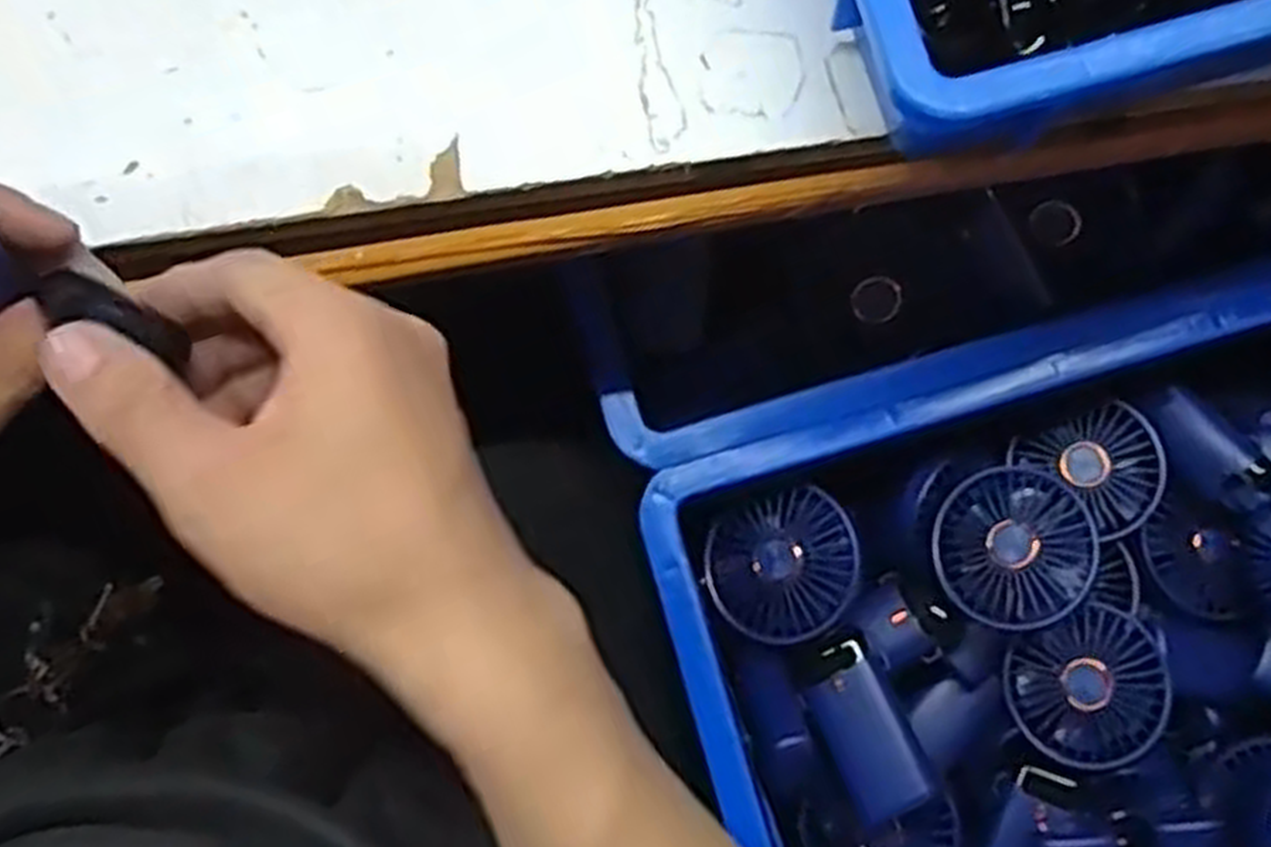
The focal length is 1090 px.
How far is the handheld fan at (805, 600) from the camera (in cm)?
58.0
